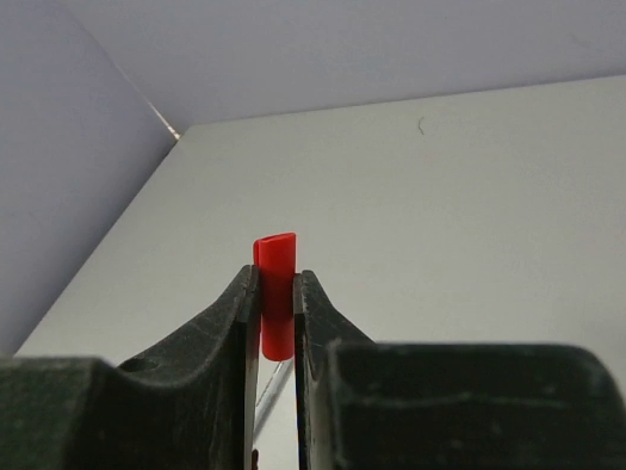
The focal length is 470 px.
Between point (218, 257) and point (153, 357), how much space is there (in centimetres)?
52.5

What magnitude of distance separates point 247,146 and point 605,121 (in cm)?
48.0

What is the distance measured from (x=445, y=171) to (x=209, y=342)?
0.471 m

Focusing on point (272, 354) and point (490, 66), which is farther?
point (490, 66)

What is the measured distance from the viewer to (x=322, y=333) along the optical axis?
0.301ft

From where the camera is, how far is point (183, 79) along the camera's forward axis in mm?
775

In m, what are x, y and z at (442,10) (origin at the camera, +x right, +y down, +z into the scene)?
(0.142, -0.246, 0.508)

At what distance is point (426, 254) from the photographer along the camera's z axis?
1.506 ft

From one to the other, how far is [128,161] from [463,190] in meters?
0.621

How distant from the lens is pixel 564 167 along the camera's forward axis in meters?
0.453

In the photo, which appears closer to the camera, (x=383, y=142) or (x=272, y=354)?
(x=272, y=354)

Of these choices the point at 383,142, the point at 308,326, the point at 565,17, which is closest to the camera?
the point at 308,326

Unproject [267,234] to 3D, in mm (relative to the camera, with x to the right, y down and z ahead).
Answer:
(-57, -1, 582)

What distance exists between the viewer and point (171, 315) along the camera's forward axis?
56.2 centimetres

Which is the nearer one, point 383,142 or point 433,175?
point 433,175

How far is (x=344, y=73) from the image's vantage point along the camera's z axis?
0.634 meters

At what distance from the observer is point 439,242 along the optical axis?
46.2cm

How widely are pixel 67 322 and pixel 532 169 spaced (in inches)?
24.44

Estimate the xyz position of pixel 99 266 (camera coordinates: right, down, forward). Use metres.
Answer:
(-0.326, 0.048, 0.705)

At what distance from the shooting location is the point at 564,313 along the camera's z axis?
0.367 metres

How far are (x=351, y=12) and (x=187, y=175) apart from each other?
0.369 meters

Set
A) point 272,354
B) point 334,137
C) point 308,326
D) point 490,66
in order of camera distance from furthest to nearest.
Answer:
point 334,137, point 490,66, point 272,354, point 308,326

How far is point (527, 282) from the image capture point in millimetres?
397
